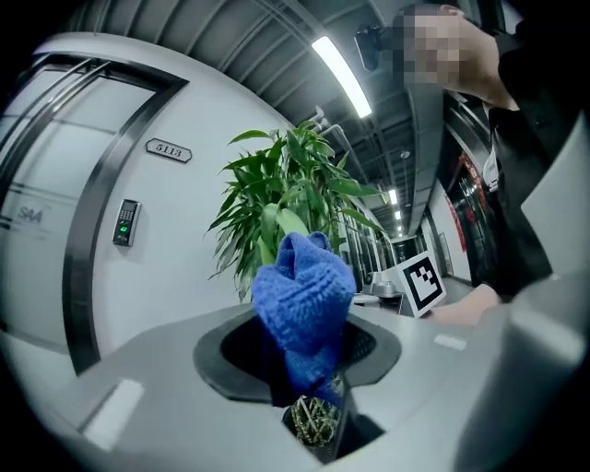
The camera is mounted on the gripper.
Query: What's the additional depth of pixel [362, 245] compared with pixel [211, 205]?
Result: 2.137 m.
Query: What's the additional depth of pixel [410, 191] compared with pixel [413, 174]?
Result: 0.732 m.
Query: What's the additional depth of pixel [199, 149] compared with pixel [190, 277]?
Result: 0.167 m.
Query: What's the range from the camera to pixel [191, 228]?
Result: 0.564 m.
